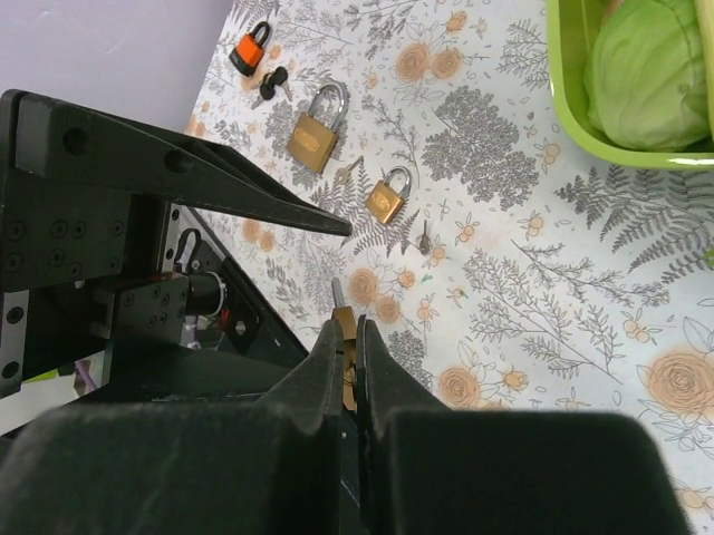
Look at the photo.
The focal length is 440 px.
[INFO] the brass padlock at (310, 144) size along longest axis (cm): 10.2
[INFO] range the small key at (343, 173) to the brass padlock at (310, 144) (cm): 5.6
